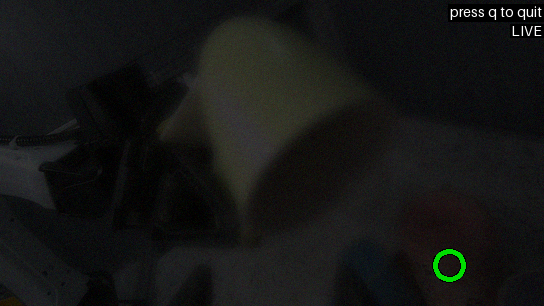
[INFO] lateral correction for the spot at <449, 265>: Right.
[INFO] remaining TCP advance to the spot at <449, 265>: 91 mm.
